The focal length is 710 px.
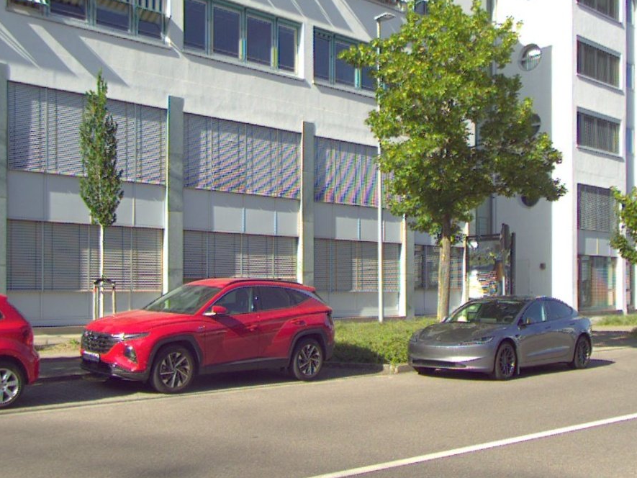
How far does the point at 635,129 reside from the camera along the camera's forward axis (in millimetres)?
42555

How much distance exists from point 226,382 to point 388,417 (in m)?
3.54

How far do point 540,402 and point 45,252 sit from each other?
14.1 metres

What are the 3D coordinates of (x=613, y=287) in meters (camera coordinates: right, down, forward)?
(16.13, 2.64, 40.47)

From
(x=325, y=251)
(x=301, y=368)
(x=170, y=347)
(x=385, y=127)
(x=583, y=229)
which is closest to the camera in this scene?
(x=170, y=347)

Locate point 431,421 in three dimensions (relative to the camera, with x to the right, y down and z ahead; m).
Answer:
(1.24, 1.94, 7.90)

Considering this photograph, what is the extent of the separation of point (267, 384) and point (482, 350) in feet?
12.4

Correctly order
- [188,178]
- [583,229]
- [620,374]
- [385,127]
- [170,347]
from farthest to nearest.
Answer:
[583,229] > [188,178] > [385,127] > [620,374] > [170,347]

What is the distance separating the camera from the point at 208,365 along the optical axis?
10.6 m

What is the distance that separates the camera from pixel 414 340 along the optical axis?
12.6m

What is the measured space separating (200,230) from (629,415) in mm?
15858

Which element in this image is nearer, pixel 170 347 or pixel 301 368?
pixel 170 347

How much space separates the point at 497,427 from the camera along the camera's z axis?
7707 mm

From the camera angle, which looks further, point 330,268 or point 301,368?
point 330,268

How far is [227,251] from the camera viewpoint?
23097mm

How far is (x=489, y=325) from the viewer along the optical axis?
498 inches

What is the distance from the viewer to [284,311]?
460 inches

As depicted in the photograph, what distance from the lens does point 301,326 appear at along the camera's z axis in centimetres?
1197

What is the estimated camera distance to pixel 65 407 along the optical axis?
852 centimetres

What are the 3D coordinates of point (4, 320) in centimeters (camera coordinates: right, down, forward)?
(-395, 98, 859)

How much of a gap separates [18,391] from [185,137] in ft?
45.4

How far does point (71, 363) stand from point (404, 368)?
6249mm
